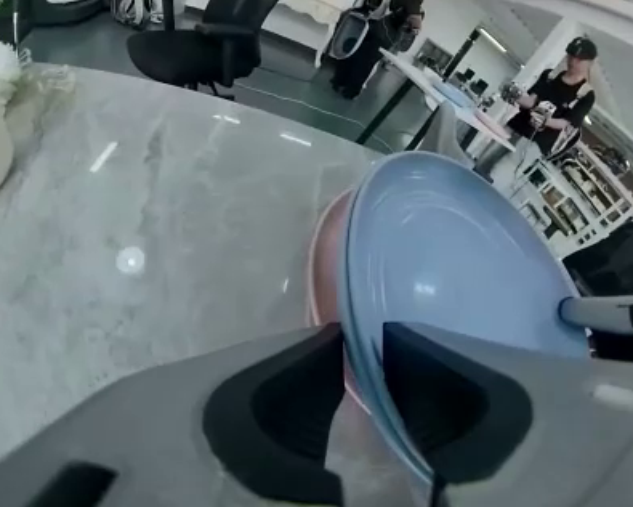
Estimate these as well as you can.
**Question:** What's the spatial distance between the spot at (297, 47) and the spot at (475, 204)? Answer in cm.
**Answer:** 347.5 cm

**Question:** Calculate the distance from the spot at (422, 233) to the blue plate located at (467, 268). Answer in cm. Not visible? Then just say "unknown".
**Answer:** 4.7 cm

